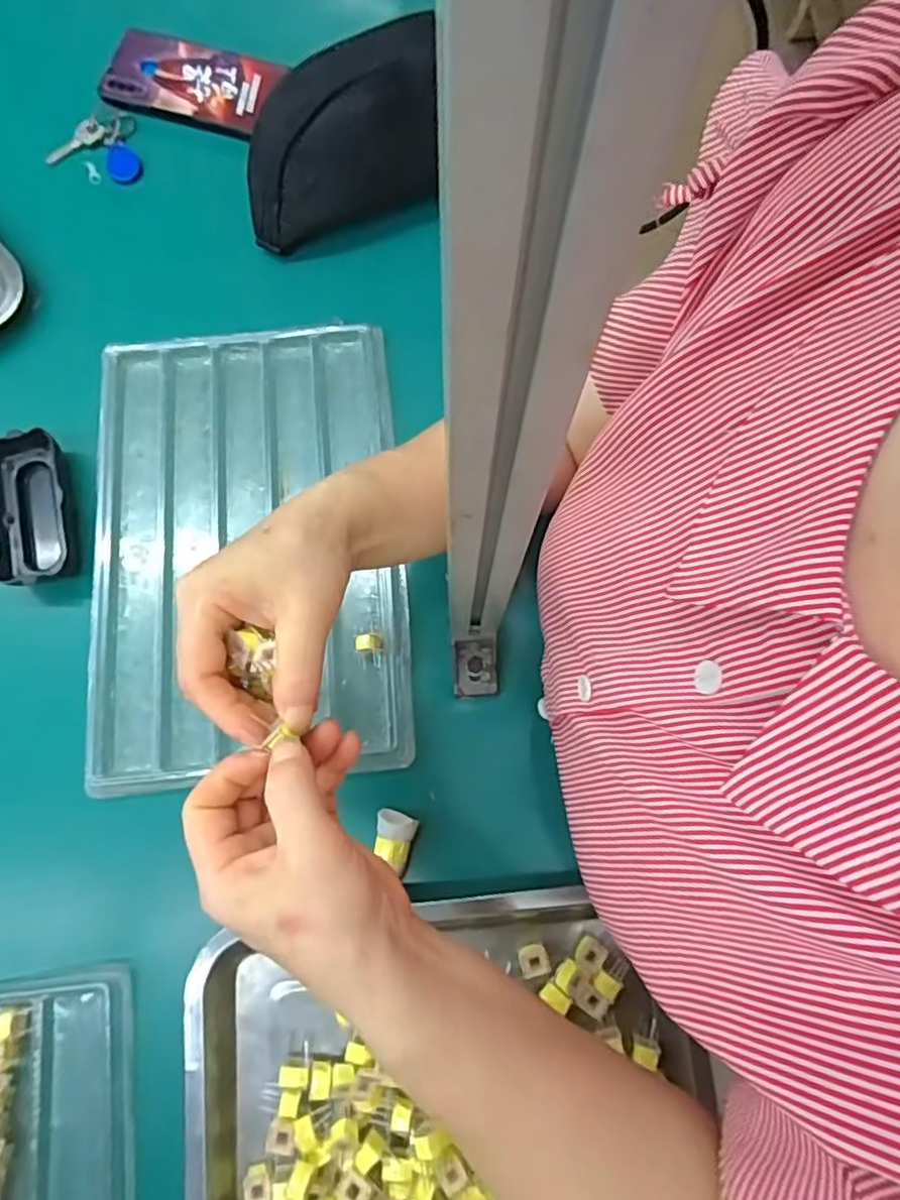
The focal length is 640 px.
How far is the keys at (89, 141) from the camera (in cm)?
53.0
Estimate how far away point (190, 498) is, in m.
0.44
